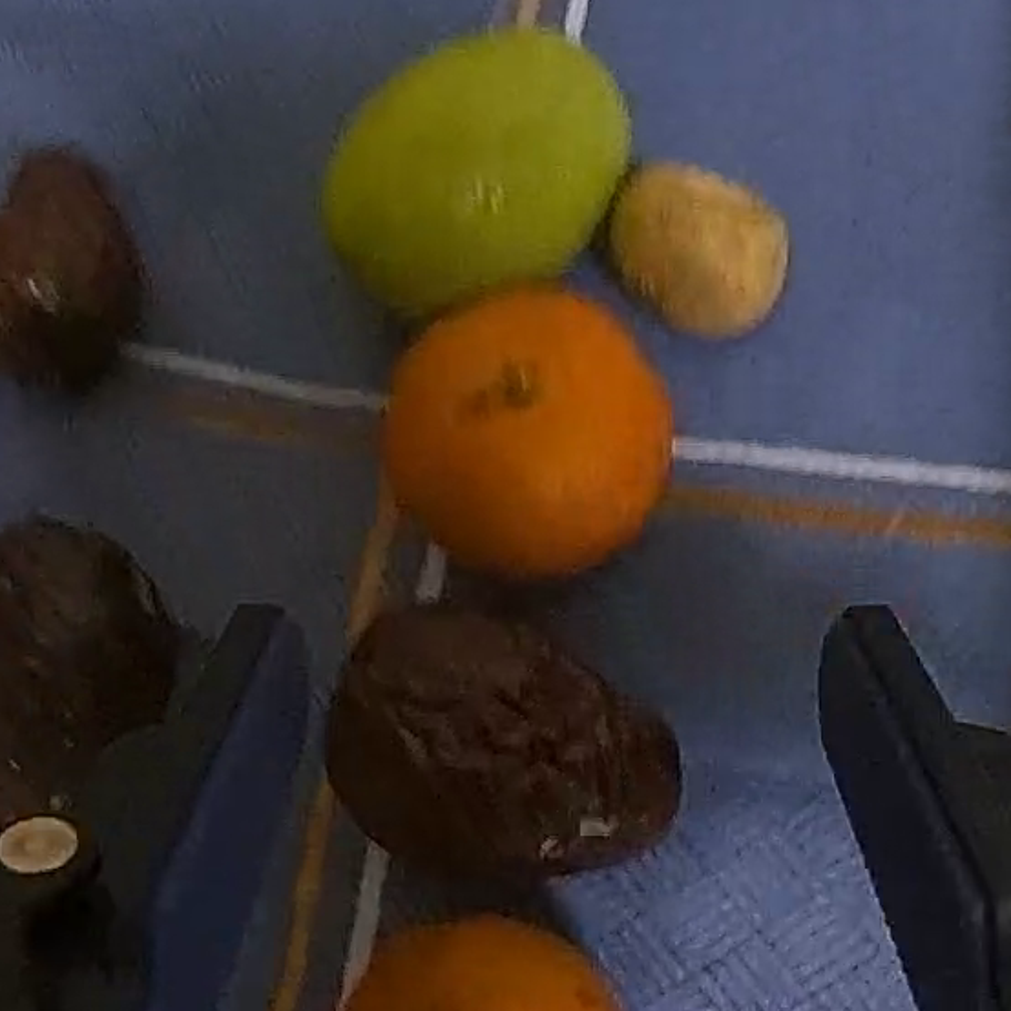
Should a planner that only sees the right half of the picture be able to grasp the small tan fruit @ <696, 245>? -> yes
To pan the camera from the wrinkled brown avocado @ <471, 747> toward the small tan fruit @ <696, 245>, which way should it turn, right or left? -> right
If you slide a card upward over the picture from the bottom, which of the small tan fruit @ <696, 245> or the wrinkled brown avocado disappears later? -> the small tan fruit
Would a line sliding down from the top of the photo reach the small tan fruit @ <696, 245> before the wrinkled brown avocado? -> yes
